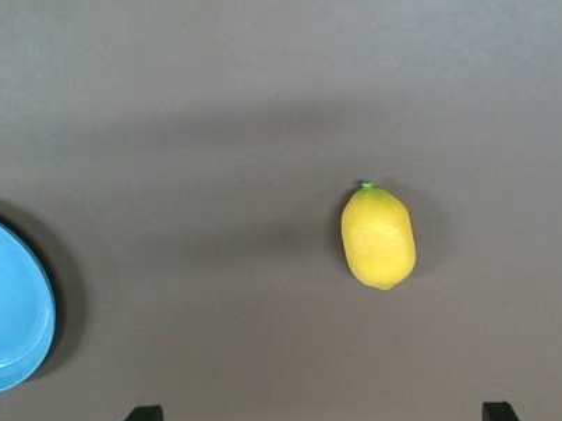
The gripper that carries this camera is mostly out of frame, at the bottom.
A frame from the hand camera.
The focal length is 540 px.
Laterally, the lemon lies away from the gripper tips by 2.7 cm to the right.
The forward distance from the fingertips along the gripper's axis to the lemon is 27.3 cm.
